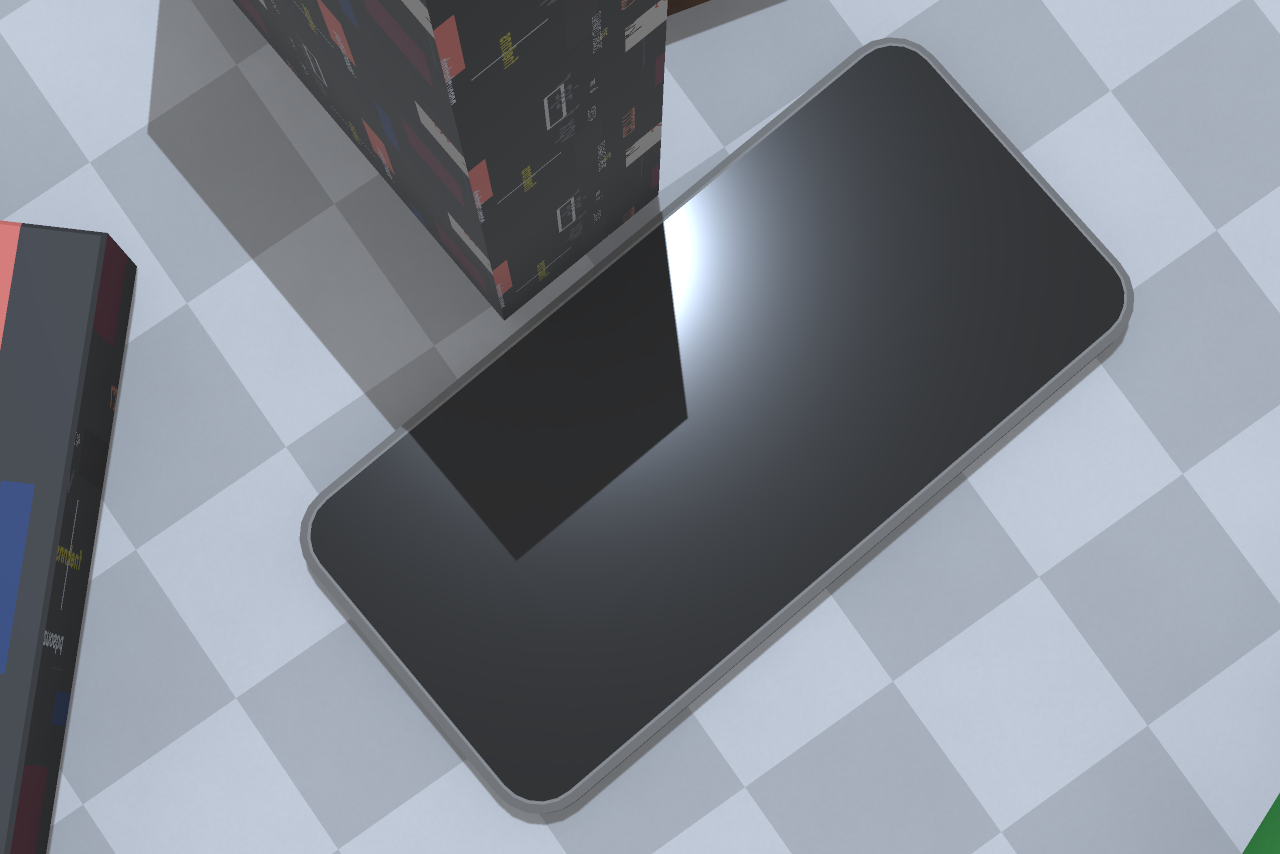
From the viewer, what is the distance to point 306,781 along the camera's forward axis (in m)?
0.42

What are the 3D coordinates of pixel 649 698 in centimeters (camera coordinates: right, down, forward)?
(0.2, 4.6, 41.3)

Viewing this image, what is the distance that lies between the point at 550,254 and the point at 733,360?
0.04 meters

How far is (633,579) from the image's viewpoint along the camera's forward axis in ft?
1.36

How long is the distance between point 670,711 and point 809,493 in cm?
4.4

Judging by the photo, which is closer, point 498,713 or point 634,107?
point 634,107

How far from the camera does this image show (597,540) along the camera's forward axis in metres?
0.42

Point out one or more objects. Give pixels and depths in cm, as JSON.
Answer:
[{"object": "phone", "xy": [715, 423], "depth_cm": 42.0}]

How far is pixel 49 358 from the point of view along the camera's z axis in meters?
0.40

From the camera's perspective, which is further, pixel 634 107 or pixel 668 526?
pixel 668 526

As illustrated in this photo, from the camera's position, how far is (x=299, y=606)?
423 mm

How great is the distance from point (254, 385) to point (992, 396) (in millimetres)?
128

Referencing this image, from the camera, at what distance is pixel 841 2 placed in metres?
0.44

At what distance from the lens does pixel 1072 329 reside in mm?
423

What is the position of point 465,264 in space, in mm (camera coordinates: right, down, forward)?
(-30, -28, 419)

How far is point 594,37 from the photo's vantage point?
1.056ft

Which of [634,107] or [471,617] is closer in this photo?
[634,107]

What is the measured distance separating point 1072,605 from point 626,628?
0.08 m
